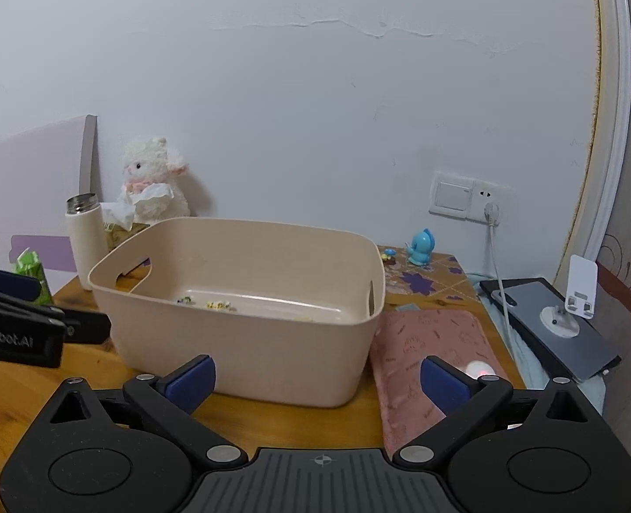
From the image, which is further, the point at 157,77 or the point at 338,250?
the point at 157,77

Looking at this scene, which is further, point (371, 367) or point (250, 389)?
point (371, 367)

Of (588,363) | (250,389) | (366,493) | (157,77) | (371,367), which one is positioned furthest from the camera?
(157,77)

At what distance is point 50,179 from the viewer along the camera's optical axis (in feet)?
1.990

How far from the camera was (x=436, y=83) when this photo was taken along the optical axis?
0.543 metres

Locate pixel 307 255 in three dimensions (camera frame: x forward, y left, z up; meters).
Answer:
(0.428, 0.010, 0.001)

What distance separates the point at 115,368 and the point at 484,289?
2.201 ft

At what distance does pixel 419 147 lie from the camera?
0.603 meters

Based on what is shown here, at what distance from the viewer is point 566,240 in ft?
2.090

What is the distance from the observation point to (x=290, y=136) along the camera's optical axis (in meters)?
0.618

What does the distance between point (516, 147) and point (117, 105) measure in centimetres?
88.2

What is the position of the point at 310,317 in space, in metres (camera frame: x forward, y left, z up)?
(0.432, 0.006, -0.080)

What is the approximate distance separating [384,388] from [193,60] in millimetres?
676

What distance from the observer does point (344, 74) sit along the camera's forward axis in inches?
21.91

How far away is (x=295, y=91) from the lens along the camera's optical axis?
578mm

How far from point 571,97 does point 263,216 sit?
29.54 inches

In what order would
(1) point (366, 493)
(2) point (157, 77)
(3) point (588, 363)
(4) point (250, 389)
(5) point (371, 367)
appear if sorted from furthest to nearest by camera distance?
(2) point (157, 77), (3) point (588, 363), (5) point (371, 367), (4) point (250, 389), (1) point (366, 493)

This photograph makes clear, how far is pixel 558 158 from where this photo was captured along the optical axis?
1.849ft

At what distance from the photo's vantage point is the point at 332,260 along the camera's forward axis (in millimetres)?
424

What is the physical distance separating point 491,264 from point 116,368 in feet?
2.463

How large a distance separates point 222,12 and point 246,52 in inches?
4.45

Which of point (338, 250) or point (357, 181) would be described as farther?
point (357, 181)

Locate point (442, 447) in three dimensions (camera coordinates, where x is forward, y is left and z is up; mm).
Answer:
(56, -26, -39)
